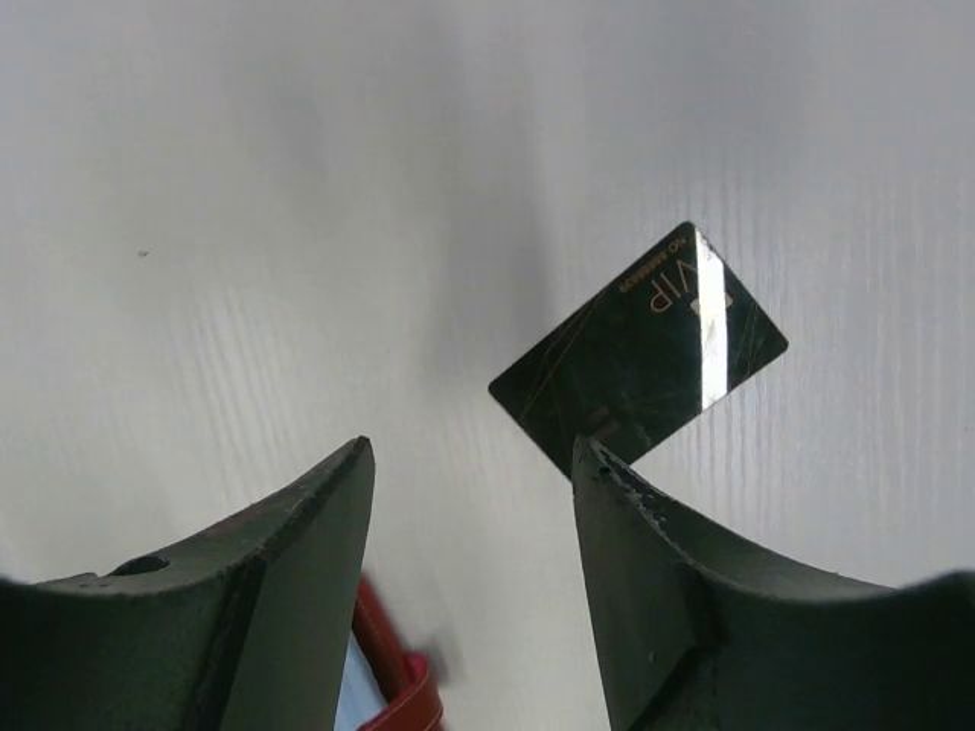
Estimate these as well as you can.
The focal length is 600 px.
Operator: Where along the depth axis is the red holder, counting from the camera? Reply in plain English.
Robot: It's roughly 0.236 meters from the lens.
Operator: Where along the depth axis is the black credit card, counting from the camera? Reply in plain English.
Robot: It's roughly 0.198 meters from the lens.
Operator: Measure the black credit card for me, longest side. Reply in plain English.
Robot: It's 0.085 meters long.
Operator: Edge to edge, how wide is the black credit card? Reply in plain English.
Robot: Somewhere near 0.054 meters.
